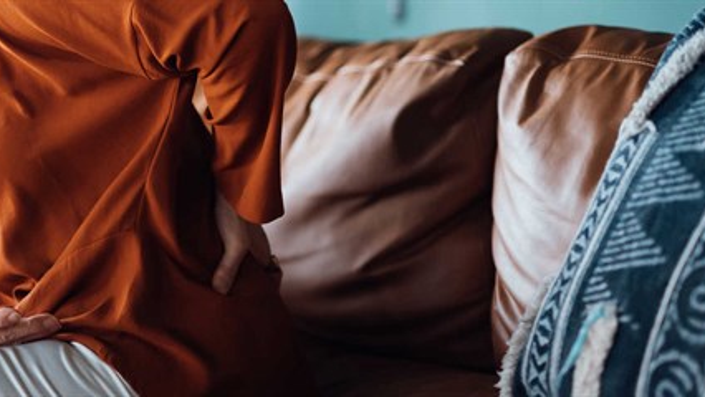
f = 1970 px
Looking through the camera, the leather backrest cushion seen at (393, 192) is about 2.68 m away.
